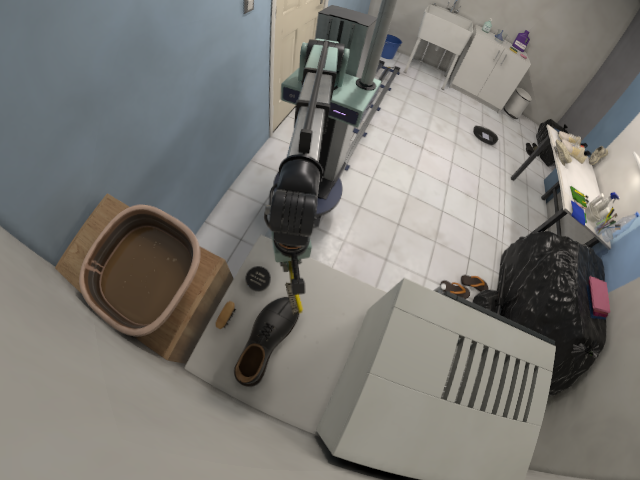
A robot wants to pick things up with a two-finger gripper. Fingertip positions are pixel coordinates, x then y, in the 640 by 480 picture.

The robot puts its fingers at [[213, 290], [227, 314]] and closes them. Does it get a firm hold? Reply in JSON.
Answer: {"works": false, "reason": "finger_hits_object"}

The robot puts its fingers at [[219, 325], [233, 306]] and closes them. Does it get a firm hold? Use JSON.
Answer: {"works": false, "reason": "too_narrow"}

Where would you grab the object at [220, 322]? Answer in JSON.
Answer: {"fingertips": [[216, 311], [237, 321]]}

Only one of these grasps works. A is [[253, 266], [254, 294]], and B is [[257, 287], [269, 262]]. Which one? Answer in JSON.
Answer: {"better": "A", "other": "finger_hits_object"}

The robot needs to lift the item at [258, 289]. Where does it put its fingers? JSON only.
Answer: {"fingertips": [[243, 278], [270, 288]]}

